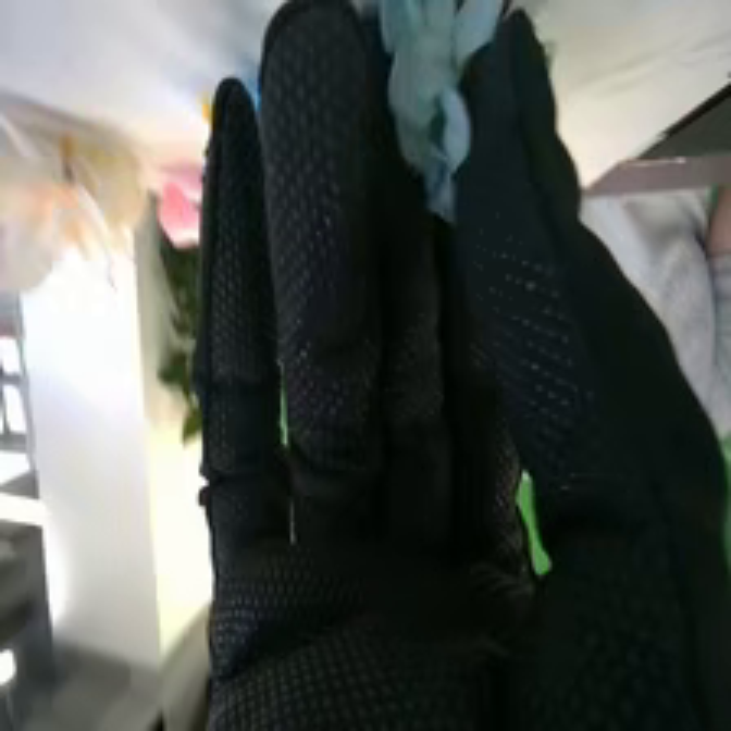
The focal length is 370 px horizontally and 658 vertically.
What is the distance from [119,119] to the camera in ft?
0.49

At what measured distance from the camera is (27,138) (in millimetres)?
135

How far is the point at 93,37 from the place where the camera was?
106mm

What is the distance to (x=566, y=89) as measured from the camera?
0.429 ft

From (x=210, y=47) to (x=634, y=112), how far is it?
0.529 feet

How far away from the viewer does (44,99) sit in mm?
134

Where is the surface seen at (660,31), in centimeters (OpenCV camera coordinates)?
(7.9, -5.1, 9.9)

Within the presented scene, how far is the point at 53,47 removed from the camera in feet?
0.36

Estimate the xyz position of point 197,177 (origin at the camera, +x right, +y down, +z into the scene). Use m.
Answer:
(-0.098, -0.059, 0.209)

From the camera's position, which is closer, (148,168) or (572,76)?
(572,76)

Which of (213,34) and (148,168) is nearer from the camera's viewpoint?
(213,34)

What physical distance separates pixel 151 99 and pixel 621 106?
7.06 inches

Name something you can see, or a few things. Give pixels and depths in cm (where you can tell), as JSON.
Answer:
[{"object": "grey-blue flower", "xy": [435, 115]}, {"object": "pink flower", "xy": [181, 210], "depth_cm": 21.1}]

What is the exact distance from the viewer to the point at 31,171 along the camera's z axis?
0.446 feet

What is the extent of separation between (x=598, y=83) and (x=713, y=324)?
70.8 centimetres

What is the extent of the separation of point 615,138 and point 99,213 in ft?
0.78

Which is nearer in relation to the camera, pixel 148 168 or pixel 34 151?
pixel 34 151

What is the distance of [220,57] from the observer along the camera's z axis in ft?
0.36
